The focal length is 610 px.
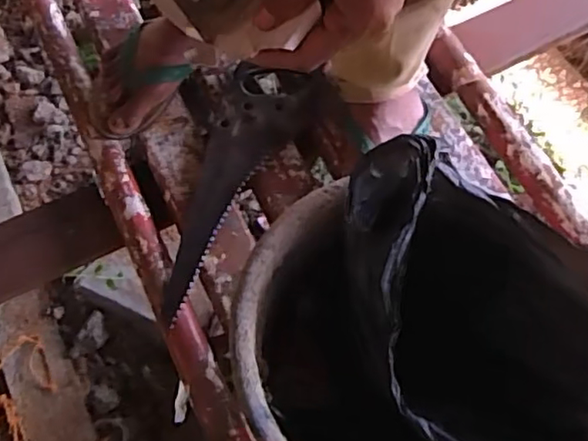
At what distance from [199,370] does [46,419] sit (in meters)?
1.030

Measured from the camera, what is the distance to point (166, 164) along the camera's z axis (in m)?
0.727

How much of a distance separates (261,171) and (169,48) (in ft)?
0.606

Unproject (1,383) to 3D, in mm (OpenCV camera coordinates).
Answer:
(-746, 410, 1534)

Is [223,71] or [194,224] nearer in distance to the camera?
[194,224]

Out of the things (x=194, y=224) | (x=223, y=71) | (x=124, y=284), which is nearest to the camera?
(x=194, y=224)

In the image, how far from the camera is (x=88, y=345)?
60.68 inches

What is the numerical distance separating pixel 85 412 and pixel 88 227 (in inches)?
38.20

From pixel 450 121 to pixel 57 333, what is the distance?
1202 mm

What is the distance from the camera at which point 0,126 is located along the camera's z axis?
1.846 metres

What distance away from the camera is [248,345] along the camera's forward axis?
476 millimetres

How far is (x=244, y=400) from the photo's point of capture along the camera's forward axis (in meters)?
0.462

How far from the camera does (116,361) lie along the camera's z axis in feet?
5.091

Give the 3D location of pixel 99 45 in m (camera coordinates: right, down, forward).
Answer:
(-0.259, -0.233, 0.772)

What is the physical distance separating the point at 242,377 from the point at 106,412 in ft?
4.109

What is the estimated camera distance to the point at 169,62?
70.7 cm

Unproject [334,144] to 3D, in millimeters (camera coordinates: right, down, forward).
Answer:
(48, -96, 760)

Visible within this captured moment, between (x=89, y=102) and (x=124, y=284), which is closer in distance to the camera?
(x=89, y=102)

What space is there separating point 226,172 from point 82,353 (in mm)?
1036

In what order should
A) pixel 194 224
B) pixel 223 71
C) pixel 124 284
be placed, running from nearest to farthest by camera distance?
pixel 194 224 < pixel 223 71 < pixel 124 284

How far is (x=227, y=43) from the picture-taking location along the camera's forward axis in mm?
379

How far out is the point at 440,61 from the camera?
32.49 inches

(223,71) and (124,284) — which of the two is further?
(124,284)
